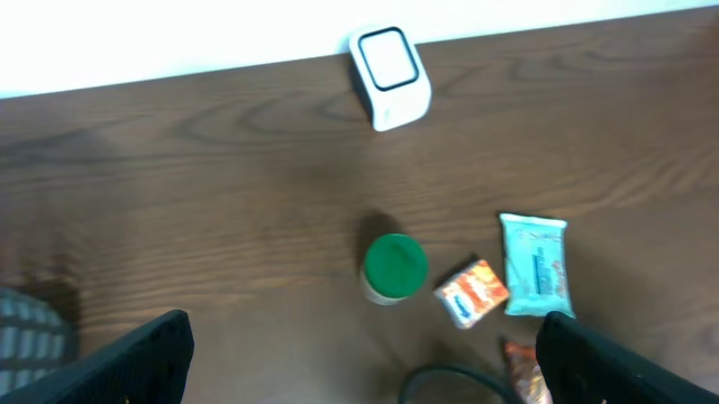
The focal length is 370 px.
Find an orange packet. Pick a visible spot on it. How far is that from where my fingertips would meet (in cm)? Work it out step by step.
Where the fingertips would meet: pixel (358, 331), depth ≈ 9.5 cm
Orange packet: pixel (473, 292), depth ≈ 43.3 cm
Ahead = object depth - fingertip depth = 43.3 - 9.5 = 33.8 cm
Right of the fingertips ≈ 13.3 cm
Down from the fingertips ≈ 7.3 cm
Total distance = √(ahead² + right² + down²) = √(33.8² + 13.3² + 7.3²) = 37.0 cm
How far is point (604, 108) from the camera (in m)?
0.607
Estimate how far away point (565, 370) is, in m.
0.085
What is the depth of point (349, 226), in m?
0.483
